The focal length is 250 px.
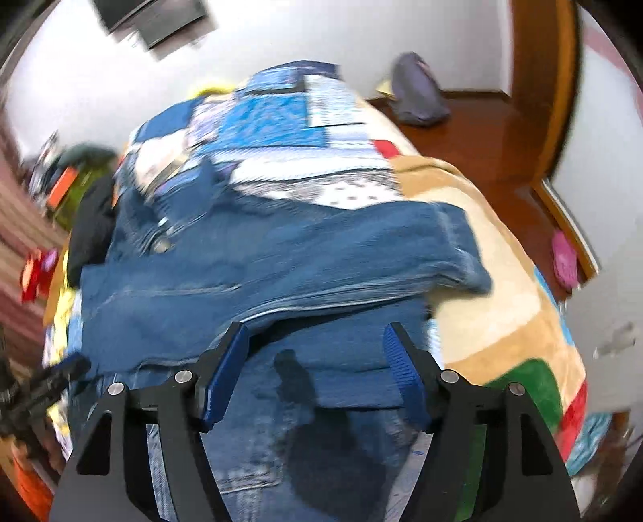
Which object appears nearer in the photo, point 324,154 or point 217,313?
point 217,313

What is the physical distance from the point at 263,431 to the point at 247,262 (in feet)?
0.551

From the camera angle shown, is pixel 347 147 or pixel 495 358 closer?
pixel 495 358

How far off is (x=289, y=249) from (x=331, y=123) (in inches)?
14.34

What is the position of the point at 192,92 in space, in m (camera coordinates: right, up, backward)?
(-0.731, 1.044, -1.089)

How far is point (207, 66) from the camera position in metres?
0.973

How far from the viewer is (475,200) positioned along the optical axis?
257 mm

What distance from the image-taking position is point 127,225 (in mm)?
275

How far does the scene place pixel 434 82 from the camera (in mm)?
972

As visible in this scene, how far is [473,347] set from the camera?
0.520ft

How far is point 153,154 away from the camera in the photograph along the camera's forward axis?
557mm

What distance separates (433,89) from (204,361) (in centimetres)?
150.2

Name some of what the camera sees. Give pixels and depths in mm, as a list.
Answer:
- sleeve (362, 257): 195 mm

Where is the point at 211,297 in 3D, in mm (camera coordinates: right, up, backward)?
(-102, -31, -232)

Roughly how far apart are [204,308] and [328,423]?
0.510 ft

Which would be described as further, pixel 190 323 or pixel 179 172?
pixel 179 172

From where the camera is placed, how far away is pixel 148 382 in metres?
0.175

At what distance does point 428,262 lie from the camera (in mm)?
180
